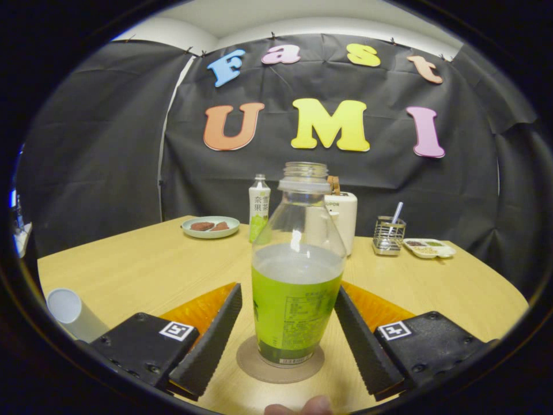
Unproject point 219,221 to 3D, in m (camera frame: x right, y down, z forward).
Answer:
(-0.228, 0.061, 0.719)

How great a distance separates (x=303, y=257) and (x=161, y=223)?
786 millimetres

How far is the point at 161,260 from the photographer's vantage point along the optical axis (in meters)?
0.359

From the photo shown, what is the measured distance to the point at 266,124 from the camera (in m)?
0.751

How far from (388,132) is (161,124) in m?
1.228

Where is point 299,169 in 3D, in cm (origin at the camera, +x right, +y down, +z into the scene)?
(1.5, -3.0, 12.4)

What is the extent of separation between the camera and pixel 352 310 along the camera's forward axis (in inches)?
3.77

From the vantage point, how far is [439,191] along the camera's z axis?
1.774 ft

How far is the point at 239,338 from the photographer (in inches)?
6.50

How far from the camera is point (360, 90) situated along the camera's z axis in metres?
0.612

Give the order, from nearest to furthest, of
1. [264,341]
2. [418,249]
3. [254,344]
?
1. [264,341]
2. [254,344]
3. [418,249]

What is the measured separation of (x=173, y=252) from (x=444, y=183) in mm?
1010

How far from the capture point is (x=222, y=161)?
2.666 ft

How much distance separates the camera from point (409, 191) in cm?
59.9

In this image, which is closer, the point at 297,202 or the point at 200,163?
the point at 297,202

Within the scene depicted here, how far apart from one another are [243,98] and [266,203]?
26.71 inches

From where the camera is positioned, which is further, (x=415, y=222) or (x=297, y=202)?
(x=415, y=222)

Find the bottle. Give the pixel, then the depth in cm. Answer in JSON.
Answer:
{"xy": [298, 262], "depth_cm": 10.7}
